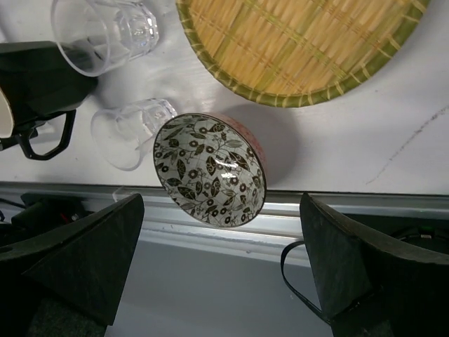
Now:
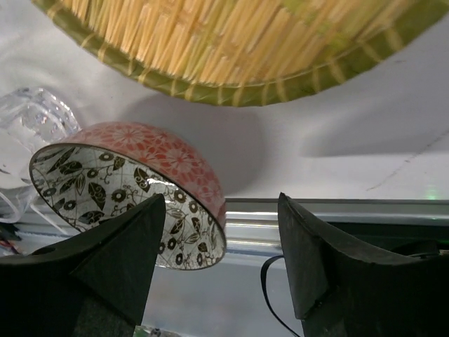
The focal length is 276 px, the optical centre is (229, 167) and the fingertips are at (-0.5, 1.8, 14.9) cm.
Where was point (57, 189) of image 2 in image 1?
[162, 155]
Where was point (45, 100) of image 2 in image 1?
[165, 105]
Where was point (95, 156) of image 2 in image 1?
[187, 141]
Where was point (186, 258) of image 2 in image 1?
[232, 219]
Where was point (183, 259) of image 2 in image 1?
[230, 220]
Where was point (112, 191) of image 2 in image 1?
[189, 169]
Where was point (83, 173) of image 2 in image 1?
[177, 151]
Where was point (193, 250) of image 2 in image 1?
[239, 213]
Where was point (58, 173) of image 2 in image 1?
[167, 143]
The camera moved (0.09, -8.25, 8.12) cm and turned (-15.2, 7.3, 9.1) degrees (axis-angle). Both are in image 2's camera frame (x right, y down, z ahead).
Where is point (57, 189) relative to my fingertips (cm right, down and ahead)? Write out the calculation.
Match in image 1: (162, 155)
Lens distortion: small
Corrected for the turn = (162, 155) rotated by (15.2, -7.3, -9.1) degrees = (112, 92)
Parallax in y = 92 - 189 = -97 px
Pixels from centre = 92 - 167 = -75 px
Depth = (focal length × move down - pixels from centre × move ahead) / parallax = (276 × (-8.25) - (-75) × 8.12) / (-97) = (-2277 - (-609)) / (-97) = -1668 / (-97) = 17.2 cm
Right of the camera ≈ -10.9 cm
Down from the camera ≈ 1.4 cm
Offset = (right, down, depth) - fingertips = (-10.9, 1.4, 17.2) - (-0.5, 1.8, 14.9) = (-10.4, -0.4, 2.3) cm
Between the fingers? no
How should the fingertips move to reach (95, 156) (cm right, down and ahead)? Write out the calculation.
Match in image 1: (187, 141)
Lens distortion: small
Corrected for the turn = (187, 141) rotated by (15.2, -7.3, -9.1) degrees = (136, 72)
Parallax in y = 72 - 156 = -84 px
Pixels from centre = 72 - 167 = -95 px
Depth = (focal length × move down - pixels from centre × move ahead) / parallax = (276 × (-8.25) - (-95) × 8.12) / (-84) = (-2277 - (-771.4)) / (-84) = -1505.6 / (-84) = 17.9 cm
Right of the camera ≈ -8.9 cm
Down from the camera ≈ -0.7 cm
Offset = (right, down, depth) - fingertips = (-8.9, -0.7, 17.9) - (-0.5, 1.8, 14.9) = (-8.4, -2.5, 3.0) cm
Between the fingers? no
